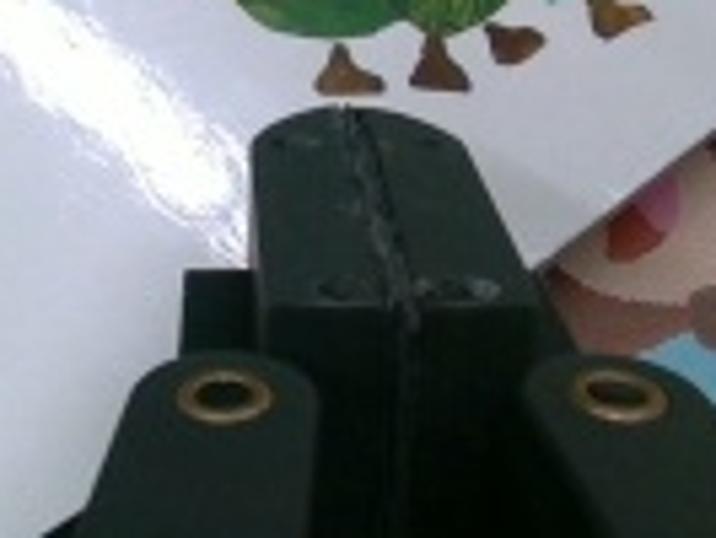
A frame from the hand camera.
From this vantage point, how far off is the spot at column 56, row 492 in cm? Answer: 9.2 centimeters.
Please give distance of the spot at column 637, row 115 from the spot at column 169, row 449. Give it in cm. Answer: 6.8 centimeters.
For the log: distance between the spot at column 374, row 147 and the spot at column 104, row 78 in cm? Answer: 3.0 centimeters.
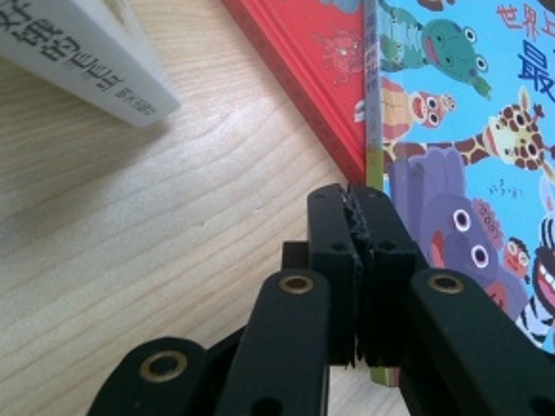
From this vantage point, how far off is the spot at column 515, row 273 in cm? Answer: 16.2 centimeters.
Please give distance of the spot at column 420, row 73 from the spot at column 285, row 195. Give it in cm. Answer: 7.6 centimeters.
For the log: distance between the spot at column 128, row 292 and the spot at column 546, row 334 in cm? Answer: 16.0 centimeters.
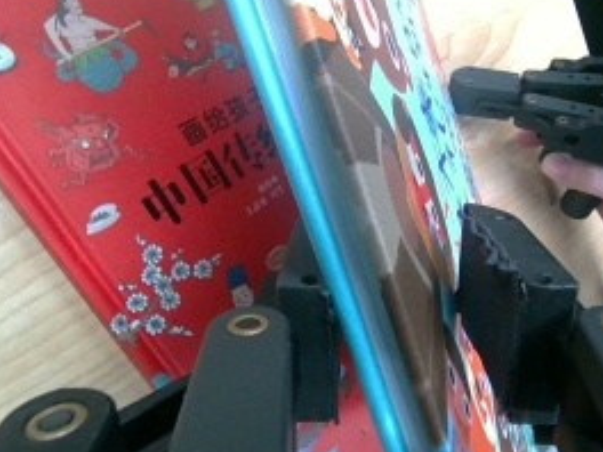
From this vantage point, how far off is the spot at column 53, row 133 in cm? Answer: 16.9 centimeters.
Please give distance of the spot at column 158, row 42 from the spot at column 350, row 405. Give it in cm. Answer: 17.0 centimeters.
For the log: distance between the spot at column 53, row 133 and the spot at column 320, row 375 in cm? Answer: 13.2 centimeters.
